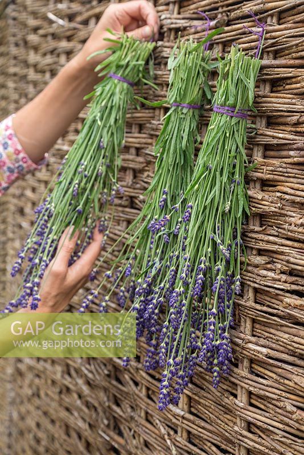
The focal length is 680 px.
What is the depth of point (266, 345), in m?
0.851
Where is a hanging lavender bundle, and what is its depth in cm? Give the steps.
Position in the image: (208, 239)
Edge pixels: (177, 401), (239, 52)
Size in pixels = √((239 - 177)² + (401 - 52)²) = 354 px
True size ≈ 44.0 cm
Depth = focal length · true size / size in pixels = 680 · 44.0 / 354 = 84.5 cm
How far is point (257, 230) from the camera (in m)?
0.858
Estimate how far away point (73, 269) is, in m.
0.987
